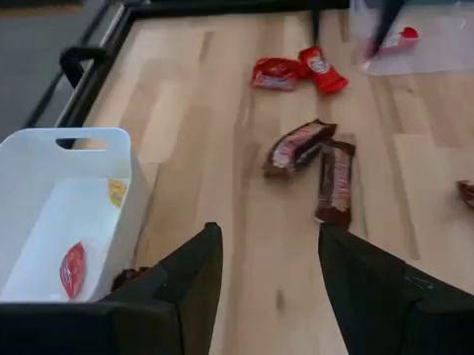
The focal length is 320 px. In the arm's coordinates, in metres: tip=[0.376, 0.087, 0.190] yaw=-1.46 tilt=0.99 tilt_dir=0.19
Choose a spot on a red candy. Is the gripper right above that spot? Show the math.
Red candy: at (72, 268)
Spot straight below the gripper: (283, 342)
Gap right in the picture ≈ -0.196 m
Gap up in the picture ≈ 0.064 m
Picture right, in the arm's axes = (cos(yaw), sin(yaw)) = (cos(-1.46), sin(-1.46)) = (0.111, -0.994)
Picture up, in the arm's axes = (-sin(yaw), cos(yaw)) = (0.994, 0.111)
Move = gap right · picture right + gap up · picture up = -0.196 · (0.111, -0.994) + 0.064 · (0.994, 0.111) = (0.042, 0.202) m
Goal = tip + move = (0.376, 0.087) + (0.042, 0.202) = (0.418, 0.289) m
Length of the move = √(0.042² + 0.202²) = 0.206 m
Lined up (within 0.02 m)? 0.206 ≥ 0.02, so no
